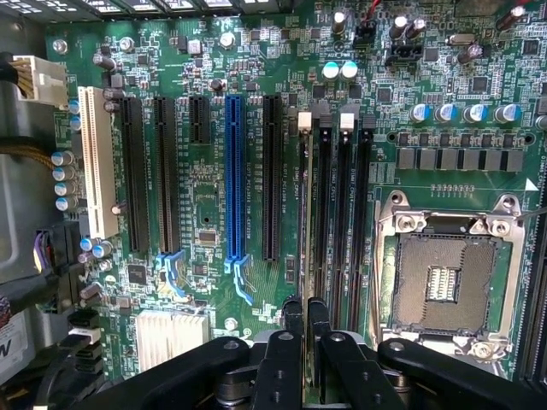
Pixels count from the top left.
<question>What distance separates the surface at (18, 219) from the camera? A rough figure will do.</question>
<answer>About 19 cm.</answer>
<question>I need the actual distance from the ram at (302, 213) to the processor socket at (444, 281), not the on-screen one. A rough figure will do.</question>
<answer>About 9 cm.</answer>
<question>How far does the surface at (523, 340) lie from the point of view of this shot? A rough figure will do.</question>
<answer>About 18 cm.</answer>
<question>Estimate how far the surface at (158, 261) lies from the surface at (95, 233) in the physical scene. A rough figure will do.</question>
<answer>About 4 cm.</answer>
